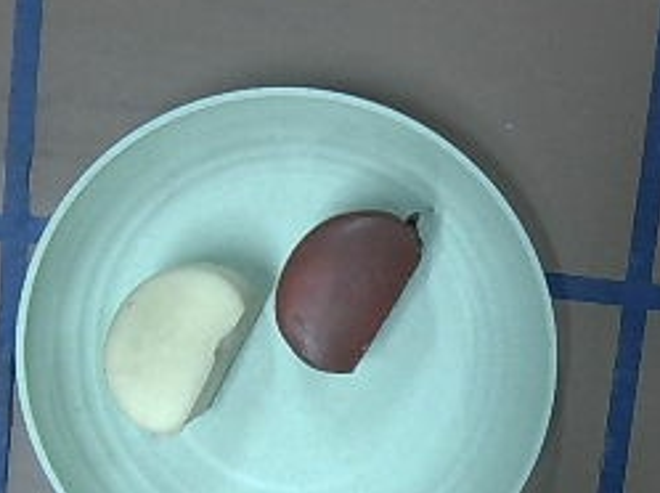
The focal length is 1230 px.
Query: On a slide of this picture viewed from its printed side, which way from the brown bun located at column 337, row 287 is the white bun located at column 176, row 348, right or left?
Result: left
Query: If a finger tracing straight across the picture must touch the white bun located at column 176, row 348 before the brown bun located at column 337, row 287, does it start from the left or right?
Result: left
